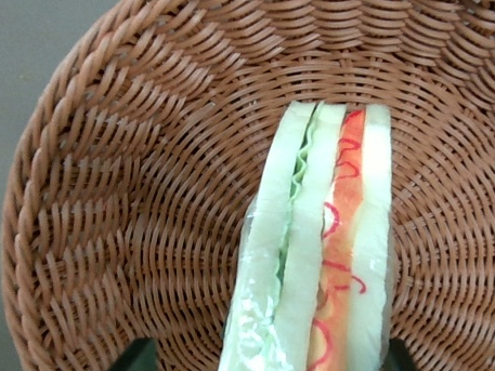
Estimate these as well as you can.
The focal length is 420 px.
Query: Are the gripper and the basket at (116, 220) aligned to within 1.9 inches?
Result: No
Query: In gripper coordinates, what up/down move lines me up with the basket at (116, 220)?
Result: Up by 1.6 inches
